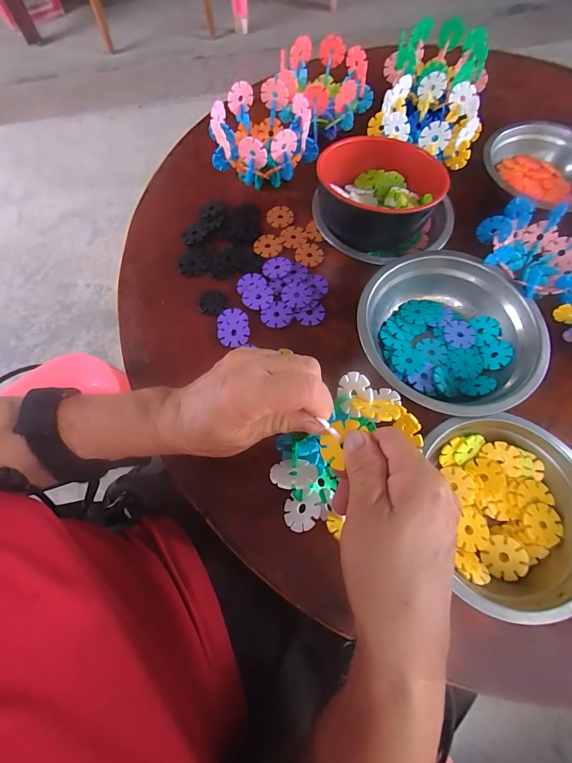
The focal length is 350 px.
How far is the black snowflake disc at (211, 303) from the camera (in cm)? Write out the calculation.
Endpoints: (198, 302), (228, 302)
Physical span ≈ 3.3 cm
Span in the image = 228 - 198 = 30 px
Distance from the camera = focal length * physical span / span in the image = 350 * 3.3 / 30 = 38.5 cm
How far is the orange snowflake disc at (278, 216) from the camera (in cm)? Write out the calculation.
Endpoints: (266, 217), (294, 217)
Physical span ≈ 3.4 cm
Span in the image = 294 - 266 = 28 px
Distance from the camera = focal length * physical span / span in the image = 350 * 3.4 / 28 = 42.5 cm
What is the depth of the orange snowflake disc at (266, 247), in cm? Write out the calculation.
Endpoints: (253, 246), (282, 246)
Physical span ≈ 3.4 cm
Span in the image = 282 - 253 = 29 px
Distance from the camera = focal length * physical span / span in the image = 350 * 3.4 / 29 = 41.0 cm
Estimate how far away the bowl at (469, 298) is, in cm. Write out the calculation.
Endpoints: (357, 333), (548, 333)
Physical span ≈ 18.3 cm
Span in the image = 548 - 357 = 191 px
Distance from the camera = focal length * physical span / span in the image = 350 * 18.3 / 191 = 33.5 cm
